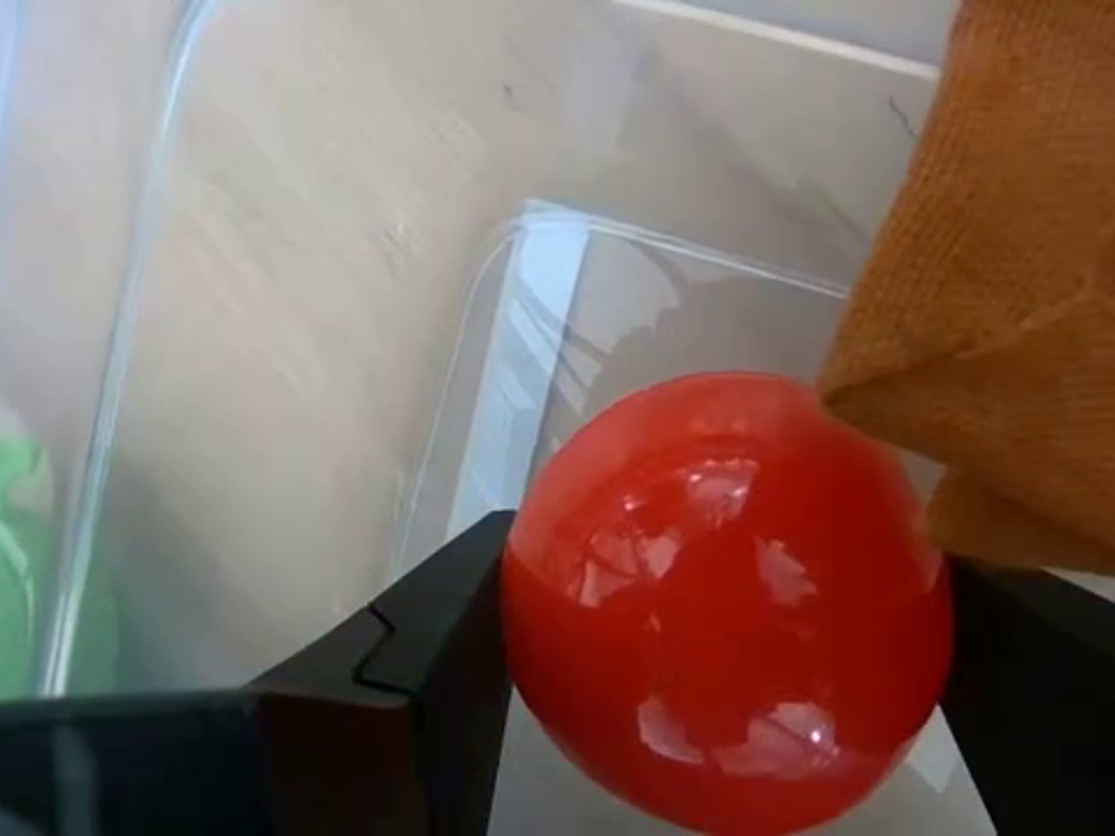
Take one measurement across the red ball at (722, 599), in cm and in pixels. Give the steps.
Physical span: about 5.2 cm
Edges: (546, 463), (909, 745)
Span in the image = sqrt((909 - 546)^2 + (745 - 463)^2) = 460 px
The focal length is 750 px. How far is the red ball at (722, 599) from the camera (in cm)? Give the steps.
Depth = focal length * physical span / span in the image = 750 * 5.2 / 460 = 8.5 cm
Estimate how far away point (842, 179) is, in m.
0.120
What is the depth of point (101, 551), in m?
0.148
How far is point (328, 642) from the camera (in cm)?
6.8
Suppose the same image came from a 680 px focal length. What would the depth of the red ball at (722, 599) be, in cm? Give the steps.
Depth = focal length * physical span / span in the image = 680 * 5.2 / 460 = 7.7 cm
